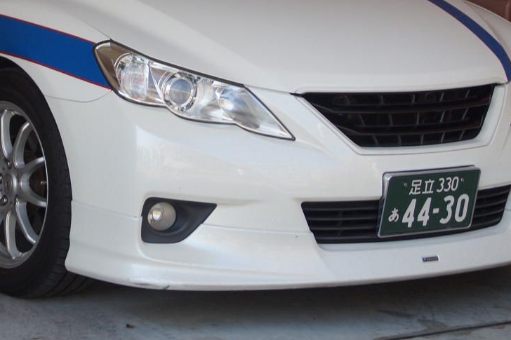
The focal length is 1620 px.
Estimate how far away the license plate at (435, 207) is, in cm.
425.1
